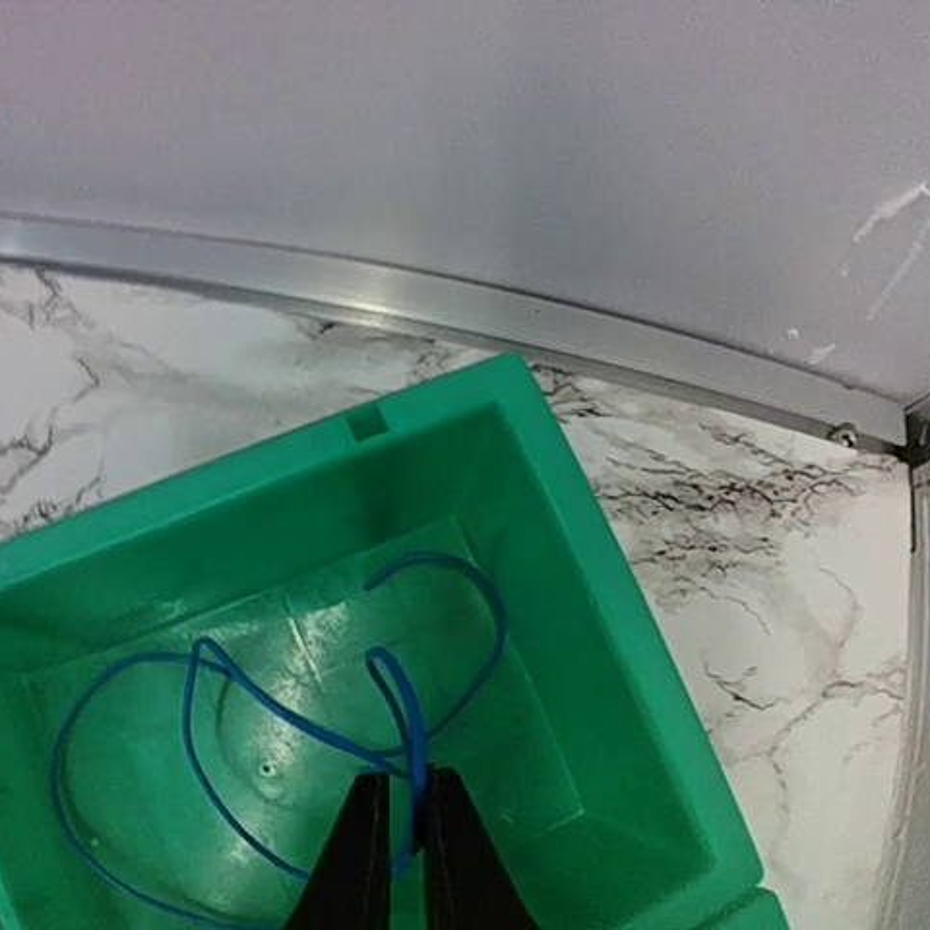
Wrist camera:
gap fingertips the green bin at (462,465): 0.083 m
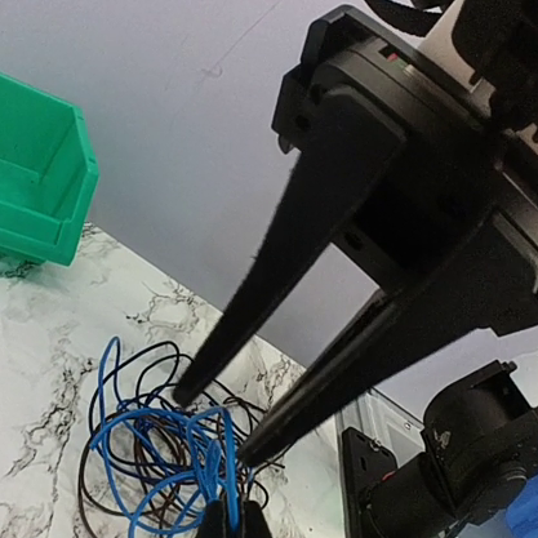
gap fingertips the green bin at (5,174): 0.366 m
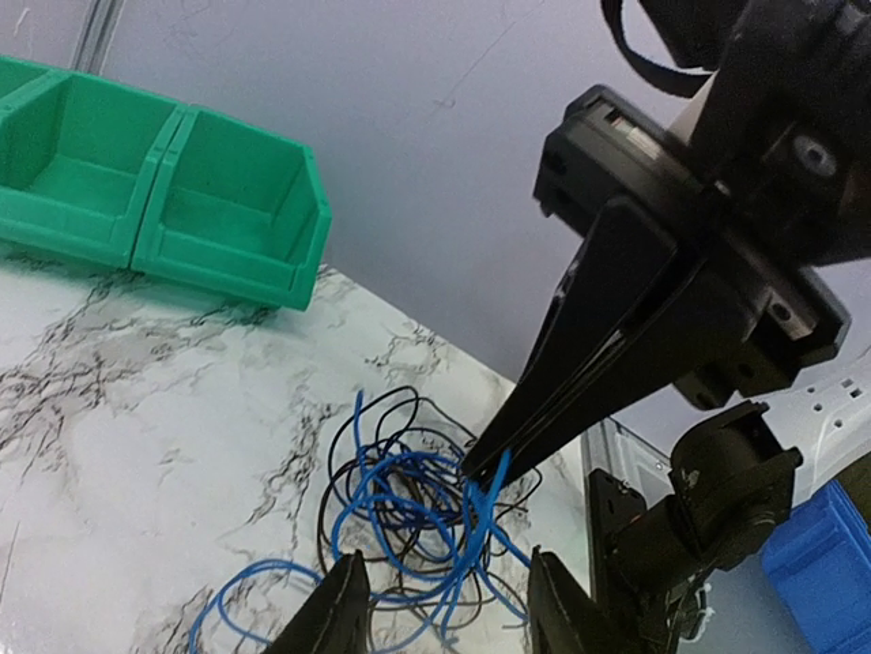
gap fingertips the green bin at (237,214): 0.380 m
